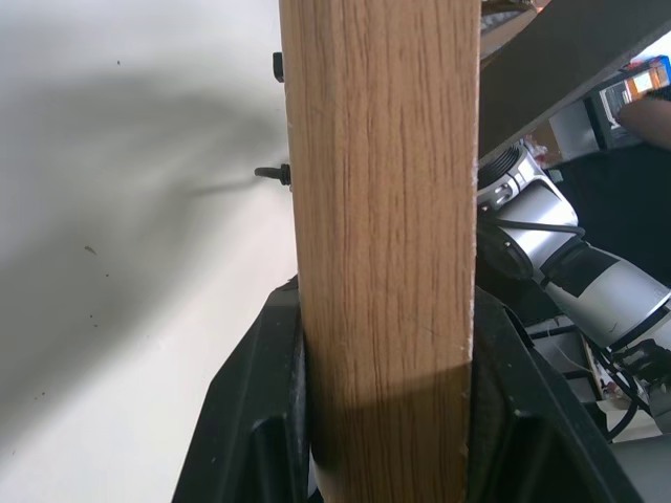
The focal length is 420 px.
- the surface at x=447, y=281 distance from lens (mm): 67
- depth to the surface at x=118, y=159 (mm): 239
- the surface at x=17, y=408 z-depth (mm): 168
- the surface at x=27, y=396 camera distance (mm): 172
